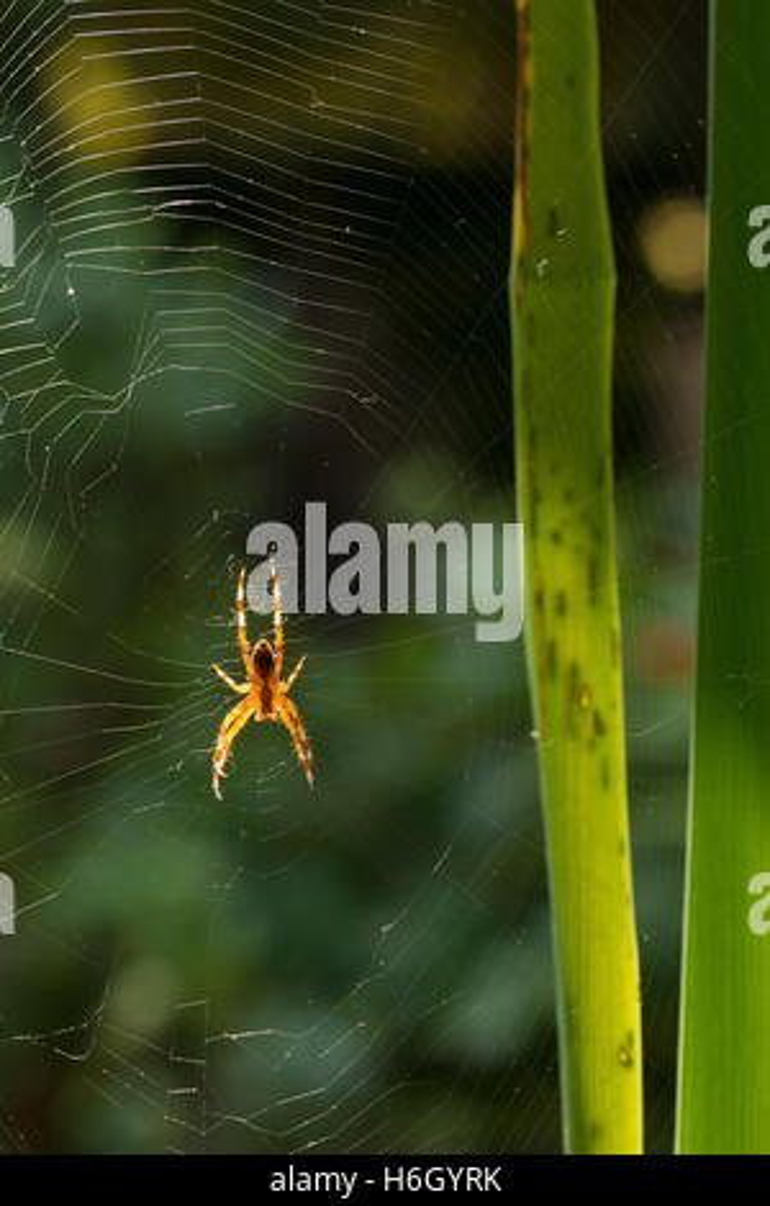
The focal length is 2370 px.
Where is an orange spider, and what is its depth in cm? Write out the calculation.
Location: (260, 691)
Edges: (219, 799), (273, 568)
Size in pixels = sqrt((273 - 219)^2 + (799 - 568)^2) = 237 px
Physical size ≈ 3.0 cm
Distance from the camera = focal length * physical size / size in pixels = 2370 * 3.0 / 237 = 30.0 cm
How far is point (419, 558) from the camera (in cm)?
28.5
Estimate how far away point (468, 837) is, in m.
0.30
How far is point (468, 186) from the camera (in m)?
0.29
